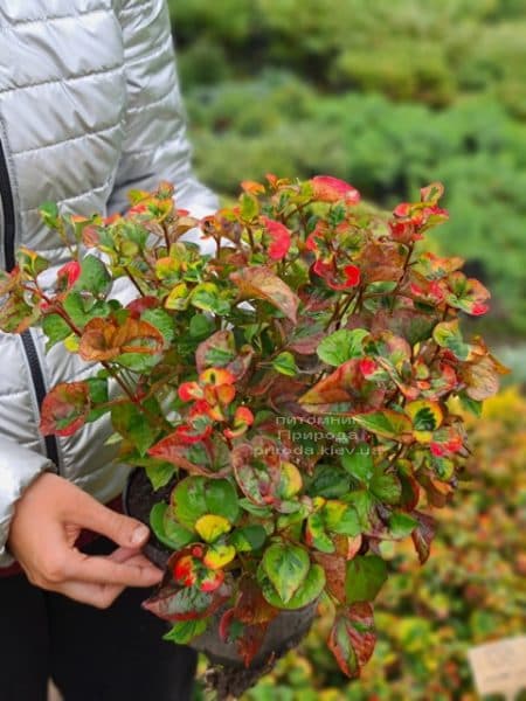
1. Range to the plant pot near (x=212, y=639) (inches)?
The plant pot near (x=212, y=639) sits about 45.7 inches away.
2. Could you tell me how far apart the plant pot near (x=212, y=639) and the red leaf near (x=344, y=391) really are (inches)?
I'd say 9.8 inches.
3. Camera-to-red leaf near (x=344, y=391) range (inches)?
It's about 40.7 inches away.
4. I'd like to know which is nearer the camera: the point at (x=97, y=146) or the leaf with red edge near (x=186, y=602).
The leaf with red edge near (x=186, y=602) is the nearer one.
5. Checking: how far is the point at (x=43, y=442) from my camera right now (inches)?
That's 48.2 inches.
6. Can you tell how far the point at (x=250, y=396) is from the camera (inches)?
About 43.0 inches from the camera.
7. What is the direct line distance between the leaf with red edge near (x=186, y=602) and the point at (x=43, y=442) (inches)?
Around 9.1 inches.
